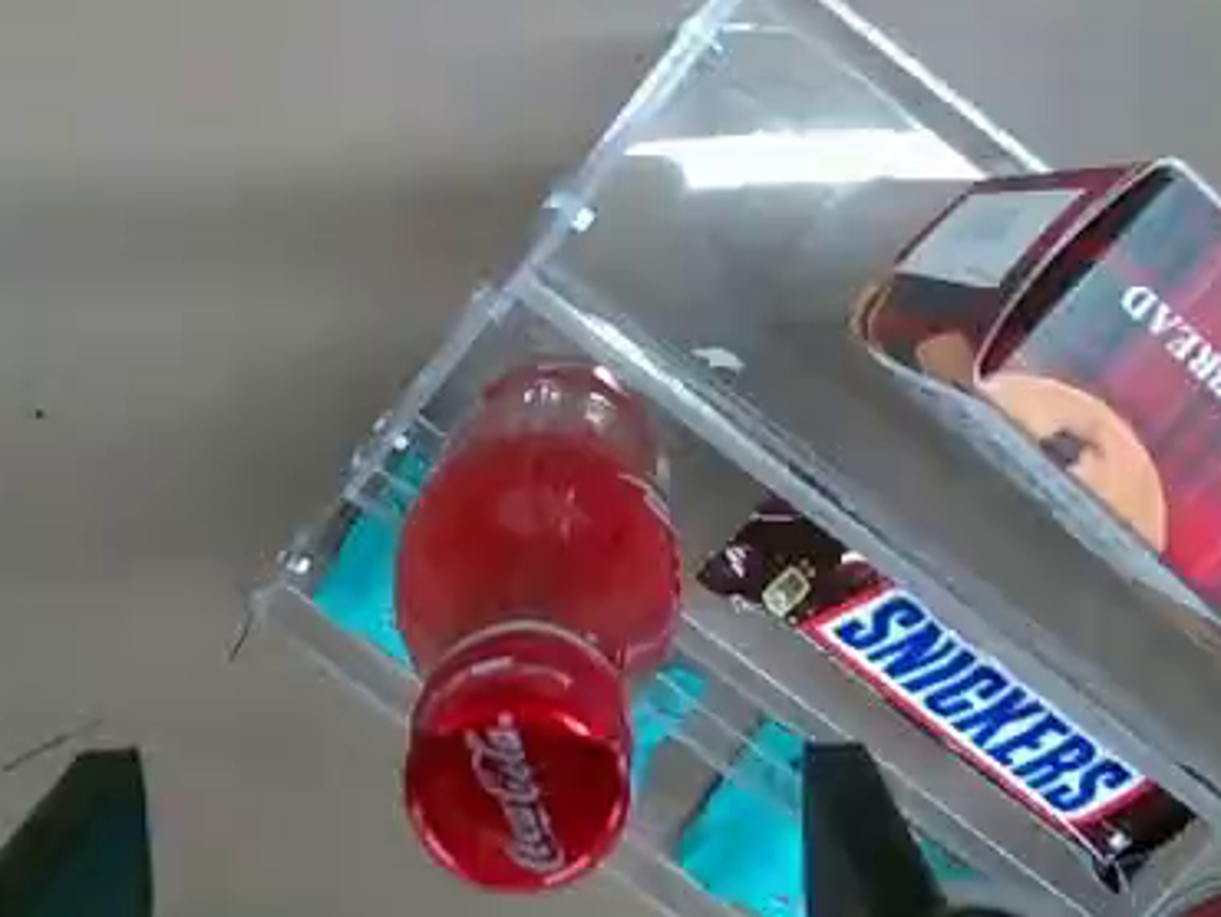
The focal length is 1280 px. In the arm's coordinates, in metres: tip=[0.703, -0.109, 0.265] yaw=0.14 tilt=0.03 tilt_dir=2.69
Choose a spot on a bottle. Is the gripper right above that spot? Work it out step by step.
Bottle: at (539, 569)
Spot straight below the gripper: (485, 766)
Error right in the picture ~ 0.006 m
Error up in the picture ~ 0.013 m
Picture right, in the arm's axes = (cos(yaw), sin(yaw)) = (cos(0.14), sin(0.14)) = (0.990, 0.140)
Picture up, in the arm's axes = (-sin(yaw), cos(yaw)) = (-0.140, 0.990)
Move = error right * picture right + error up * picture up = 0.006 * (0.990, 0.140) + 0.013 * (-0.140, 0.990) = (0.004, 0.014) m
New position = tip + move = (0.703, -0.109) + (0.004, 0.014) = (0.707, -0.095) m
Distance to move = sqrt(0.004**2 + 0.014**2) = 0.015 m
Lined up (within 0.02 m)? 0.015 < 0.02, so yes
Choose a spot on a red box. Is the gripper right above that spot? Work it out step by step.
Red box: at (1103, 305)
Spot straight below the gripper: (485, 766)
Error right in the picture ~ 0.082 m
Error up in the picture ~ 0.054 m
Picture right, in the arm's axes = (cos(yaw), sin(yaw)) = (cos(0.14), sin(0.14)) = (0.990, 0.140)
Picture up, in the arm's axes = (-sin(yaw), cos(yaw)) = (-0.140, 0.990)
Move = error right * picture right + error up * picture up = 0.082 * (0.990, 0.140) + 0.054 * (-0.140, 0.990) = (0.074, 0.065) m
New position = tip + move = (0.703, -0.109) + (0.074, 0.065) = (0.777, -0.044) m
Distance to move = sqrt(0.074**2 + 0.065**2) = 0.098 m
Lined up (within 0.02 m)? 0.098 >= 0.02, so no
